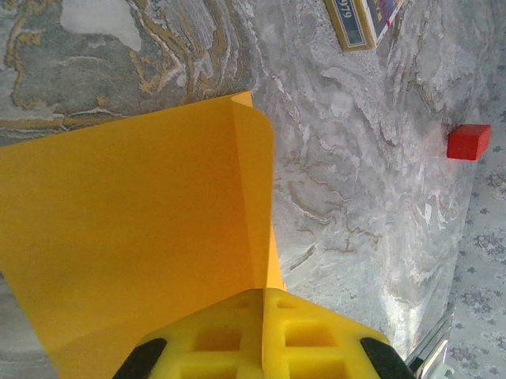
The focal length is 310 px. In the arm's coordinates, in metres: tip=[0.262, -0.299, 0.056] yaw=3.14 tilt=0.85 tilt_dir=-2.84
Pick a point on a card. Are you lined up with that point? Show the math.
Card: at (357, 22)
Where the gripper would land if it went straight down: (189, 267)
Gap right in the image: about 0.096 m
Gap up in the image: about 0.102 m
Image right, in the arm's axes = (cos(yaw), sin(yaw)) = (cos(3.14), sin(3.14)) = (-1.000, 0.002)
Image up, in the arm's axes = (-sin(yaw), cos(yaw)) = (-0.002, -1.000)
Move = gap right * image right + gap up * image up = 0.096 * (-1.000, 0.002) + 0.102 * (-0.002, -1.000) = (-0.096, -0.102) m
Target = tip + move = (0.262, -0.299) + (-0.096, -0.102) = (0.166, -0.401) m
Distance to move = sqrt((-0.096)^2 + (-0.102)^2) = 0.140 m
Lined up (within 0.02 m)? 0.140 >= 0.02, so no
